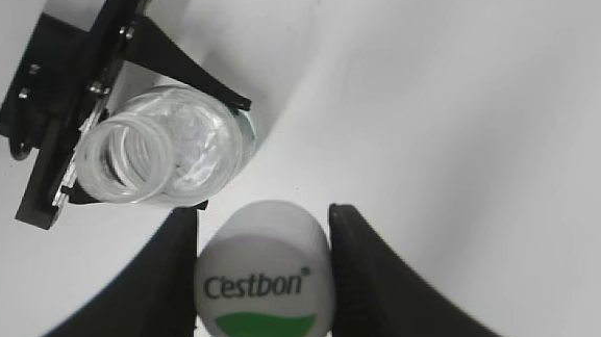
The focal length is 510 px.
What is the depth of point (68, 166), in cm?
27.3
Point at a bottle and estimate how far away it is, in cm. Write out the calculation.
Position in the image: (264, 288)
Endpoints: (195, 293), (331, 275)
Span in pixels = sqrt((331 - 195)**2 + (293 - 275)**2) = 137 px
Actual span ~ 2.8 cm
Depth = focal length * actual span / span in pixels = 510 * 2.8 / 137 = 10.4 cm
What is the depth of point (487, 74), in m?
0.321
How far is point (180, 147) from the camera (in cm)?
21.1
